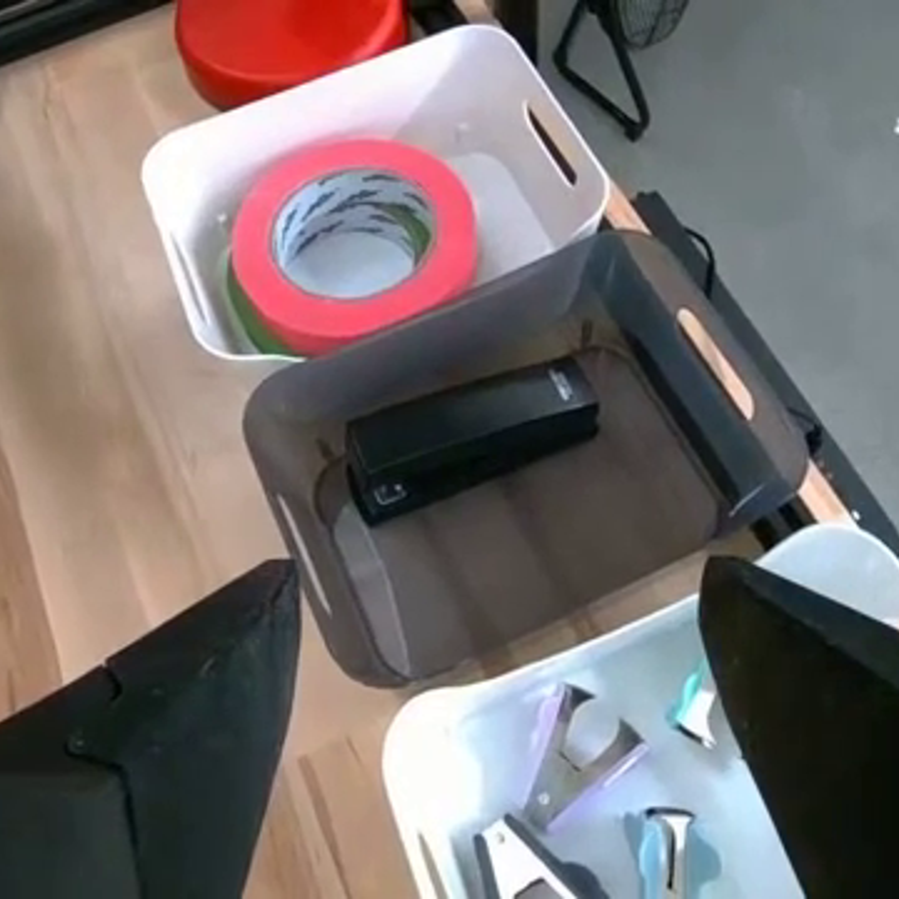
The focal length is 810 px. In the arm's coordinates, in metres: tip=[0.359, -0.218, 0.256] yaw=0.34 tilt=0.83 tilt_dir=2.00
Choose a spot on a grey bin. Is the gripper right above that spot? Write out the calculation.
Grey bin: pixel (440, 583)
Going straight down, the gripper lands at: (519, 772)
Offset right in the image ≈ -0.033 m
Offset up in the image ≈ 0.084 m
Image right, in the arm's axes = (cos(yaw), sin(yaw)) = (cos(0.34), sin(0.34)) = (0.943, 0.333)
Image up, in the arm's axes = (-sin(yaw), cos(yaw)) = (-0.333, 0.943)
Move = offset right × image right + offset up × image up = -0.033 × (0.943, 0.333) + 0.084 × (-0.333, 0.943) = (-0.059, 0.068) m
New position = tip + move = (0.359, -0.218) + (-0.059, 0.068) = (0.300, -0.150) m
Length of the move = √((-0.059)² + 0.068²) = 0.090 m
Lined up (within 0.02 m)? 0.090 ≥ 0.02, so no
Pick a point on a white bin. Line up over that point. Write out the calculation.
White bin: pixel (448, 96)
Going straight down, the gripper lands at: (519, 772)
Offset right in the image ≈ -0.024 m
Offset up in the image ≈ 0.334 m
Image right, in the arm's axes = (cos(yaw), sin(yaw)) = (cos(0.34), sin(0.34)) = (0.943, 0.333)
Image up, in the arm's axes = (-sin(yaw), cos(yaw)) = (-0.333, 0.943)
Move = offset right × image right + offset up × image up = -0.024 × (0.943, 0.333) + 0.334 × (-0.333, 0.943) = (-0.134, 0.307) m
New position = tip + move = (0.359, -0.218) + (-0.134, 0.307) = (0.225, 0.089) m
Length of the move = √((-0.134)² + 0.307²) = 0.335 m
Lined up before the move (within 0.02 m)? 0.335 ≥ 0.02, so no
